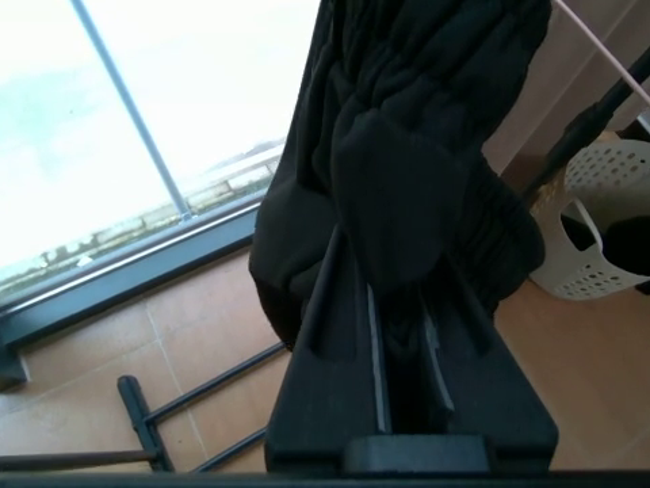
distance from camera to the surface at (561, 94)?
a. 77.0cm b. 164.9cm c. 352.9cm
a
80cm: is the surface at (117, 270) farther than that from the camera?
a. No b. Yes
b
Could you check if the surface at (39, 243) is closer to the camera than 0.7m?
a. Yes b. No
b
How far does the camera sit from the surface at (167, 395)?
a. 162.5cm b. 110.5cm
b
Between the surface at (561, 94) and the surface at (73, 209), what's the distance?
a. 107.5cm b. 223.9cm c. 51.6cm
a
